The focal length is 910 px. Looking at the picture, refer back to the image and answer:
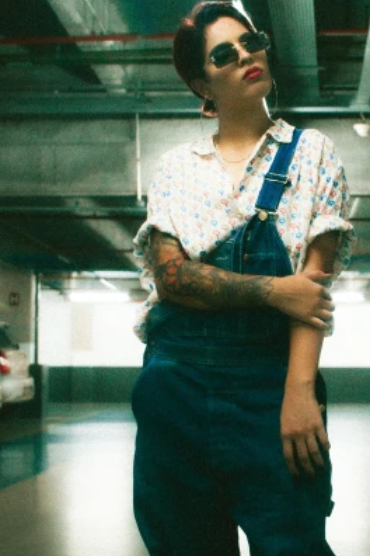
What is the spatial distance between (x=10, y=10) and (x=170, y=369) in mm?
6554

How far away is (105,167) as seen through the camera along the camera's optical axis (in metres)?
9.17

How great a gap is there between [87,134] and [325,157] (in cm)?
755

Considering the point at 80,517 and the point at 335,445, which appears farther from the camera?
the point at 335,445

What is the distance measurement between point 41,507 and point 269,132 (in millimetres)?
4403

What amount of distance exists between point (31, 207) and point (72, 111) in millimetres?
4207

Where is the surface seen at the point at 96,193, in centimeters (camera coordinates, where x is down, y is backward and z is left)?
(-83, -916, 87)

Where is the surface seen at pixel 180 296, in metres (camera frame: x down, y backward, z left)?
(0.04, -1.77, 0.01)

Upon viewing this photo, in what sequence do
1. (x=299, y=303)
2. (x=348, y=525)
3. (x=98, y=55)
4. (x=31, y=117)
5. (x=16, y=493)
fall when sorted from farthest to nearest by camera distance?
1. (x=31, y=117)
2. (x=98, y=55)
3. (x=16, y=493)
4. (x=348, y=525)
5. (x=299, y=303)

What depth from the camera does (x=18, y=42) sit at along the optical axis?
7342 mm

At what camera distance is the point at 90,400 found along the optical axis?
2554 centimetres

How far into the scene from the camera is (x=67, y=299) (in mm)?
25683

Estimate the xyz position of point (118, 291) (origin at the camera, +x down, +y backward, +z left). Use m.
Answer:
(0.37, -25.05, 1.80)

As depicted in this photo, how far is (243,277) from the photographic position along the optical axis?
5.65ft

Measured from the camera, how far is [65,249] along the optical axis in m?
17.3

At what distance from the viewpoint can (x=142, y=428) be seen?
5.96 ft

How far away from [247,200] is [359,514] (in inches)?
161

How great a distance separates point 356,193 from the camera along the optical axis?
883 cm

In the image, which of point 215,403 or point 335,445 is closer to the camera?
point 215,403

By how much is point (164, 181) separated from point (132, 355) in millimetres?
24080

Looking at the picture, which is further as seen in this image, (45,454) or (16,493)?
(45,454)

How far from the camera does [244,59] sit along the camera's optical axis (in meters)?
1.91

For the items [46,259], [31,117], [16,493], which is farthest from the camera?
[46,259]
